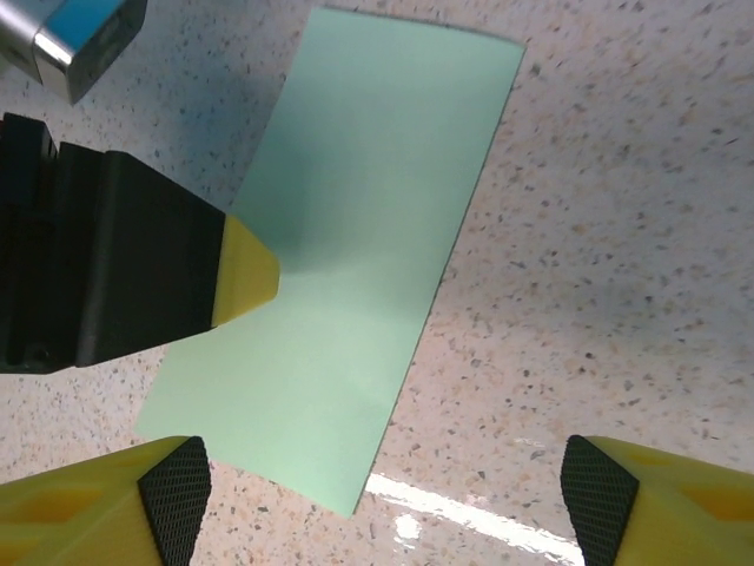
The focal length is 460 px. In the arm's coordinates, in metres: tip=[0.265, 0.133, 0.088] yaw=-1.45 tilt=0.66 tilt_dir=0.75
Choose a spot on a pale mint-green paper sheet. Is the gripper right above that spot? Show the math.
Pale mint-green paper sheet: at (357, 189)
Where the gripper would land: (478, 395)
Offset right in the image ≈ -0.048 m
Offset up in the image ≈ 0.081 m
Image right, in the arm's axes = (cos(yaw), sin(yaw)) = (cos(-1.45), sin(-1.45)) = (0.121, -0.993)
Image up, in the arm's axes = (-sin(yaw), cos(yaw)) = (0.993, 0.121)
Move = offset right × image right + offset up × image up = -0.048 × (0.121, -0.993) + 0.081 × (0.993, 0.121) = (0.075, 0.057) m
Goal = tip + move = (0.265, 0.133) + (0.075, 0.057) = (0.340, 0.190) m
Length of the move = √(0.075² + 0.057²) = 0.094 m
Lined up (within 0.02 m)? 0.094 ≥ 0.02, so no
